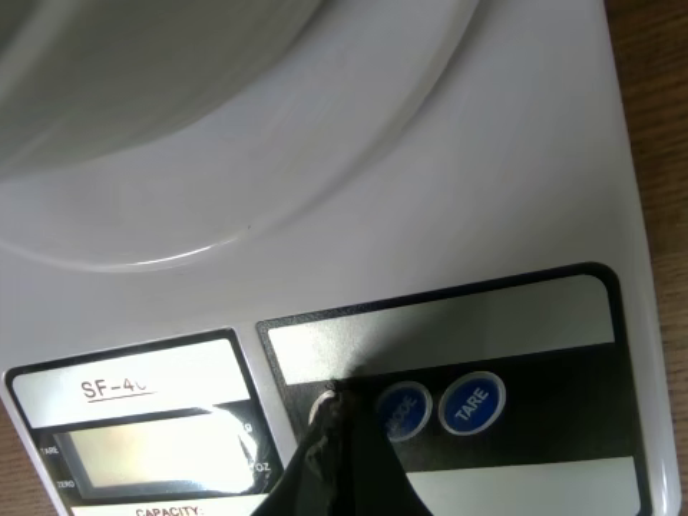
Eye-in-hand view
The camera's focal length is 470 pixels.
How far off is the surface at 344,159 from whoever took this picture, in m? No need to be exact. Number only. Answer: 0.08
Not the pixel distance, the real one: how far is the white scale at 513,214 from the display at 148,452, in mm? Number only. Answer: 102
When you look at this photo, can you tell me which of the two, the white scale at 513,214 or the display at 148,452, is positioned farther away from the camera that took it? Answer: display
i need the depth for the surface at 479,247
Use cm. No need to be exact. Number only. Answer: 8
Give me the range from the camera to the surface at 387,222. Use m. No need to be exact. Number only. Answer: 0.09
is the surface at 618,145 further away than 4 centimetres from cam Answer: Yep
